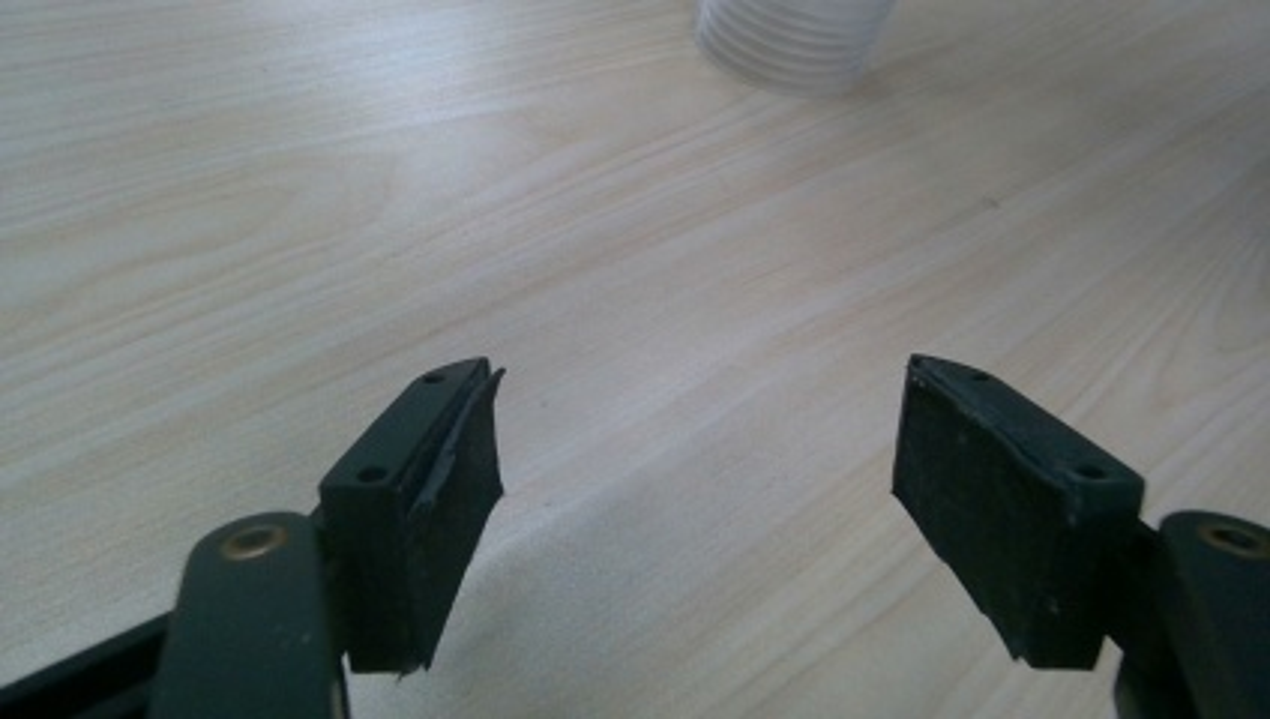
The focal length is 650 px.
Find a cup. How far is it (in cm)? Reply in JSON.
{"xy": [795, 37], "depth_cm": 22.3}
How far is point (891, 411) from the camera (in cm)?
16.8
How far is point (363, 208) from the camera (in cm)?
17.6
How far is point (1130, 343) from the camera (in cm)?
19.8
